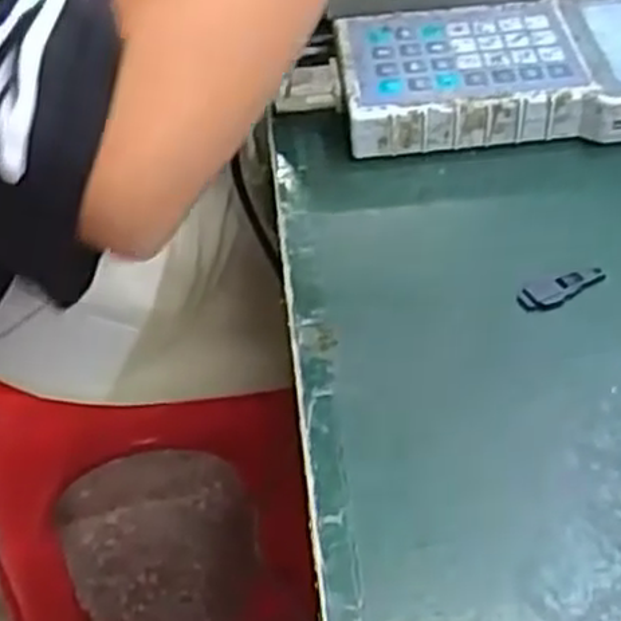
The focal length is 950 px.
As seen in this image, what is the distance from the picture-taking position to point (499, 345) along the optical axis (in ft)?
1.316

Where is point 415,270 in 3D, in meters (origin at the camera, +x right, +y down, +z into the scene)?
(0.048, -0.018, 0.430)

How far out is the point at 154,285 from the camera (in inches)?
25.56

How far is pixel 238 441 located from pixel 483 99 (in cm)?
43.1

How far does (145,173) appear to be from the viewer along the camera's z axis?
390 millimetres

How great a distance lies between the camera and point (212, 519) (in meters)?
1.150

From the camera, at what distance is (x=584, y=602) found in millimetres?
322

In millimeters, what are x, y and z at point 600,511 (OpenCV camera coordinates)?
(106, 74, 345)

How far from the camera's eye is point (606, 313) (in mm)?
408

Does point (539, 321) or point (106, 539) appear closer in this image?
point (539, 321)

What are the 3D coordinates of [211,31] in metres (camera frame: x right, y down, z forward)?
(-0.040, -0.112, 0.383)

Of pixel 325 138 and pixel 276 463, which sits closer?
pixel 325 138

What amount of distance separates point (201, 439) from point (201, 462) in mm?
419

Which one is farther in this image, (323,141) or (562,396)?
(323,141)

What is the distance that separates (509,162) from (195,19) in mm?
181

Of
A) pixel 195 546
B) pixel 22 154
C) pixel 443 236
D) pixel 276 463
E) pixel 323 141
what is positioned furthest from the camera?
pixel 195 546

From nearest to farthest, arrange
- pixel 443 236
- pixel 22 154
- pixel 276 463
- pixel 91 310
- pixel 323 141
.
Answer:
pixel 22 154
pixel 443 236
pixel 323 141
pixel 91 310
pixel 276 463

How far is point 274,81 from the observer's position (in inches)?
15.88

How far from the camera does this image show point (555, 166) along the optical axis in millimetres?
476

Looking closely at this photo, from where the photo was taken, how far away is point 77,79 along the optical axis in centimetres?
40.3

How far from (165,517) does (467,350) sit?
837 mm

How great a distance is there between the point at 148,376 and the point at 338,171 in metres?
0.299

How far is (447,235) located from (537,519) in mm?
150
